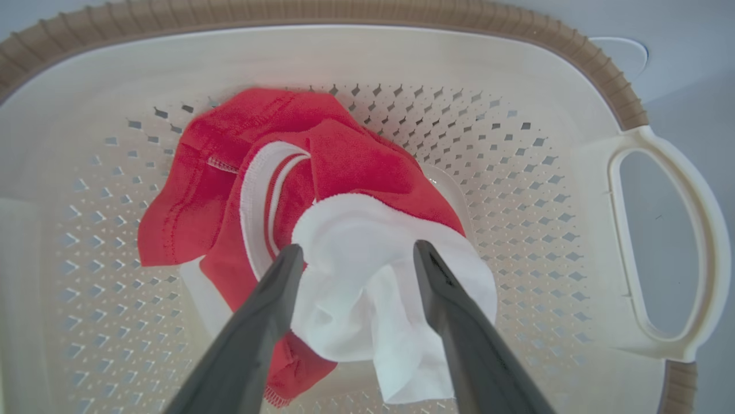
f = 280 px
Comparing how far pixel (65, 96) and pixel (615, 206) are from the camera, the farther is pixel (615, 206).
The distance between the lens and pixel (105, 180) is 12.8 cm.
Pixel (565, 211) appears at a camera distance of 15.9 cm.
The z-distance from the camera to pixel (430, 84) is 14.6 cm.
